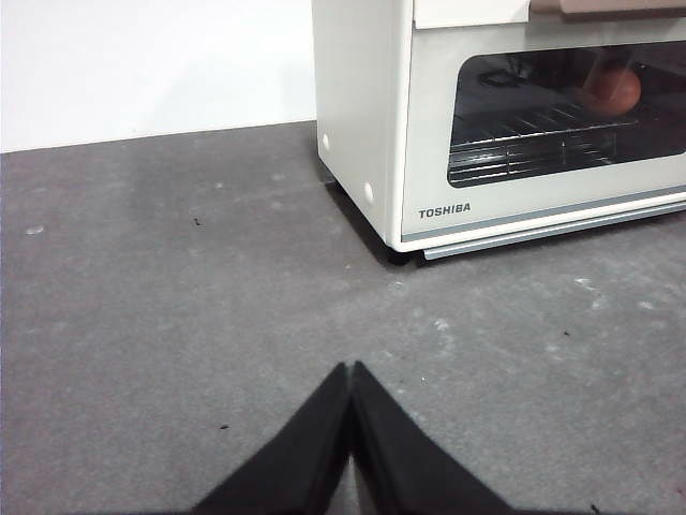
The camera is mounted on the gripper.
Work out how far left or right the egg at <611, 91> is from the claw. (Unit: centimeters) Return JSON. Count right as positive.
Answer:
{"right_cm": 18.4}
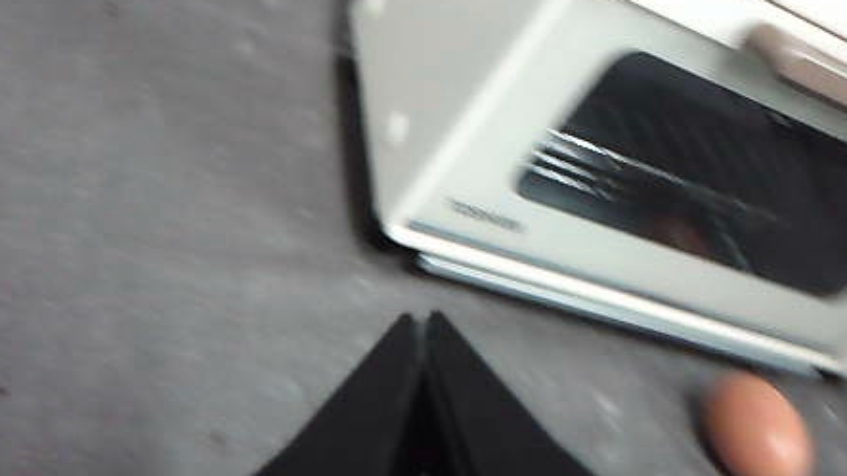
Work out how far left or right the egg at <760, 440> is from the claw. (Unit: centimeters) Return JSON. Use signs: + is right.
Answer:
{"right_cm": 16.3}
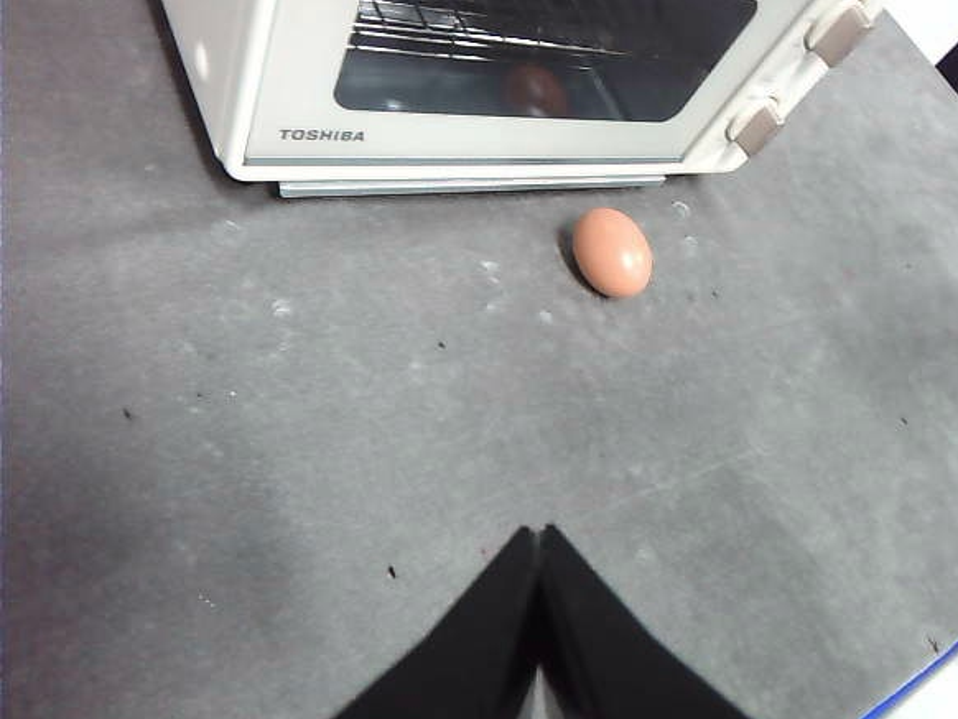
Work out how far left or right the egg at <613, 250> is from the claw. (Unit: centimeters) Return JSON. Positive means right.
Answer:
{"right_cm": 4.3}
